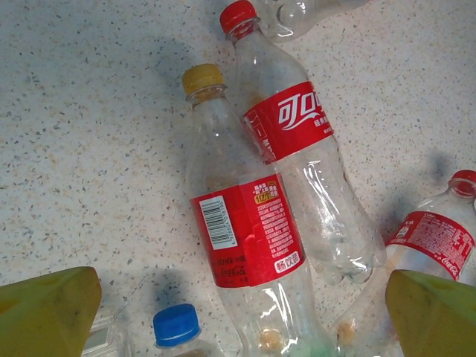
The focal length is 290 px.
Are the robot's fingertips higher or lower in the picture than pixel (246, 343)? higher
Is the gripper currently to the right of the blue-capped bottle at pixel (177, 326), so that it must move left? yes
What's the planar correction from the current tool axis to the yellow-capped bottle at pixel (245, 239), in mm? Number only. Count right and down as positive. 2, 45
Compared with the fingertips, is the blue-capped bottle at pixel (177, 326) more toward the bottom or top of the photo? bottom
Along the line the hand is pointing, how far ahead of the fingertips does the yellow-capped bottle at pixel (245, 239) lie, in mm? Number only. 78
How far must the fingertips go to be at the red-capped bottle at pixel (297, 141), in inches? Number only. 5.7
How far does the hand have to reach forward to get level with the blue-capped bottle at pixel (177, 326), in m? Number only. 0.058
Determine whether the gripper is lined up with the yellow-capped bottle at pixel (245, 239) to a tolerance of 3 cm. no
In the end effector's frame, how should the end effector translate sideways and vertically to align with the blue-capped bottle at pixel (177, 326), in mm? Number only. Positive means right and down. -43, 102
